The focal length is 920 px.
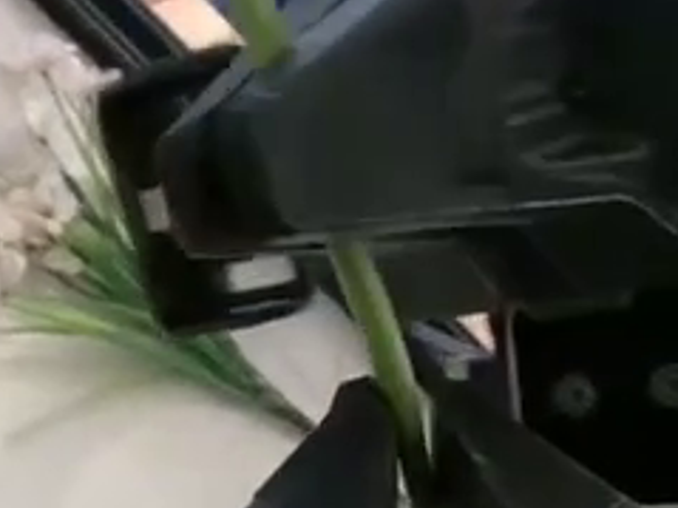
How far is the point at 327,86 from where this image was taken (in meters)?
0.104

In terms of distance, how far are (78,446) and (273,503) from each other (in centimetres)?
31.9

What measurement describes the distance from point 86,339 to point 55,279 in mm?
31

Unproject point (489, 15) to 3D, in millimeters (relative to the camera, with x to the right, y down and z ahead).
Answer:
(18, -29, 112)

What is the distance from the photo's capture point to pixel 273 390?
46.9 cm

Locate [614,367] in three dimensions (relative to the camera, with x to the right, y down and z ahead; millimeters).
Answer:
(49, 20, 163)

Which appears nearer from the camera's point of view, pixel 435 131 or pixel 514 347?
pixel 435 131

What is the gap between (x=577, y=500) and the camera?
74 mm

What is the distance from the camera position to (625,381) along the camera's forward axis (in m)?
0.163

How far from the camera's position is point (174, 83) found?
0.176 metres

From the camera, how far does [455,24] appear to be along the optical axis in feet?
0.360

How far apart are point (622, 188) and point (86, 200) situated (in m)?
0.342

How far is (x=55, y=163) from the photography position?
1.418 ft

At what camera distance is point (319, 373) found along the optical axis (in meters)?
0.519

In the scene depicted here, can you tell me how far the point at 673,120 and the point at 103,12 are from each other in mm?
508

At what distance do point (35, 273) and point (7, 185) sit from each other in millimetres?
46

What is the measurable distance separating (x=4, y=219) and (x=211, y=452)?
139 millimetres

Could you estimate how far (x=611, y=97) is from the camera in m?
0.121

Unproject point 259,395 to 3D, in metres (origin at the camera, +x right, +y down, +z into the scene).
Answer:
(-0.040, 0.072, 0.464)
